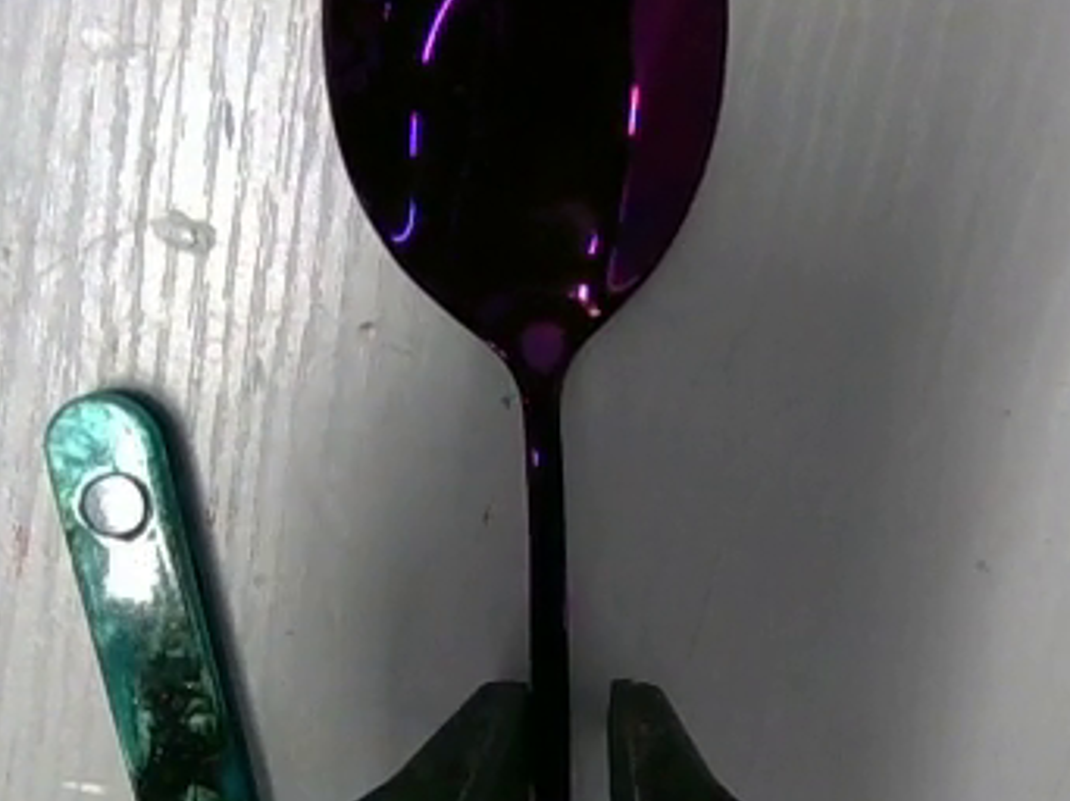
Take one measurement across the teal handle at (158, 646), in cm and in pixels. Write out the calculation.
True size ≈ 1.4 cm
Edge pixels: (97, 662), (218, 632)
Size in pixels = √((218 - 97)² + (662 - 632)²) = 125 px
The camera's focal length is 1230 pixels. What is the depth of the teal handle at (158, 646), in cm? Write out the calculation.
Depth = focal length · true size / size in pixels = 1230 · 1.4 / 125 = 13.8 cm
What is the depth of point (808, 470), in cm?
14.6
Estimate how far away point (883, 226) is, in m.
0.14
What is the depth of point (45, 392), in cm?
13.3
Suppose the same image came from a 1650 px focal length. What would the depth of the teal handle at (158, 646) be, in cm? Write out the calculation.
Depth = focal length · true size / size in pixels = 1650 · 1.4 / 125 = 18.5 cm
